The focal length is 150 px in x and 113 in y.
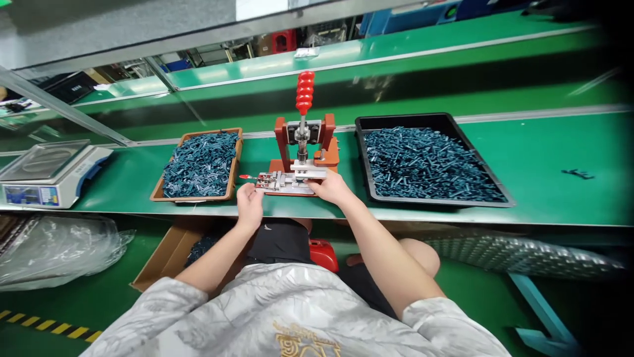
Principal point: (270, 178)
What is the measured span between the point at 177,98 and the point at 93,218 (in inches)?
55.82

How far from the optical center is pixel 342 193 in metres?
0.355

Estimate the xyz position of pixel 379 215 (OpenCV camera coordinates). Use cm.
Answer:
(27.2, 12.2, 38.7)

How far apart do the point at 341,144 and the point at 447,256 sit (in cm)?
108.5

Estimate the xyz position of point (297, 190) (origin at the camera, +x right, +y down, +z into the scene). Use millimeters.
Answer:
(75, 43, 434)

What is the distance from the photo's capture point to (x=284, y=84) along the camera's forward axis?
138.6 cm

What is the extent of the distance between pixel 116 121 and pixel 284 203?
8.065 ft

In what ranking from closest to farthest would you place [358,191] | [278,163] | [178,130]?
[358,191], [278,163], [178,130]

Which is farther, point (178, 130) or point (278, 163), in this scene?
point (178, 130)

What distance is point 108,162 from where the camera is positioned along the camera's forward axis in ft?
2.288

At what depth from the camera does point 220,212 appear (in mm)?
464

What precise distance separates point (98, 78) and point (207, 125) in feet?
11.624

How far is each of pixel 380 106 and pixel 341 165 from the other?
1353mm

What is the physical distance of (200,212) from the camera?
47.8 cm

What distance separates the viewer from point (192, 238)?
96.8 centimetres

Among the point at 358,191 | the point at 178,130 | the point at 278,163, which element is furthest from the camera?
the point at 178,130

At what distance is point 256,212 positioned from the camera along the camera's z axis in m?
0.354

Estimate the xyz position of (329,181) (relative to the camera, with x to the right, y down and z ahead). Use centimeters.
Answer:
(13.8, 0.8, 36.4)

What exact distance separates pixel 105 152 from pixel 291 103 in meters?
1.574

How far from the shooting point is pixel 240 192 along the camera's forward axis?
399 millimetres

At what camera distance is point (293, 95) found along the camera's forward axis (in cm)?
152.0
